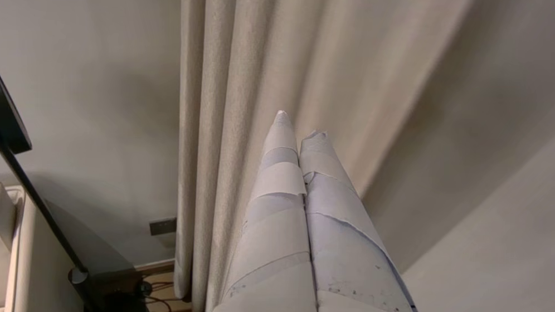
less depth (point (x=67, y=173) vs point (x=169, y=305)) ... Point (x=67, y=173).
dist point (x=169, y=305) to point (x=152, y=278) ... 4.9 inches.
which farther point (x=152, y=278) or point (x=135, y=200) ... Point (x=152, y=278).
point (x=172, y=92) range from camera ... 32.2 inches.
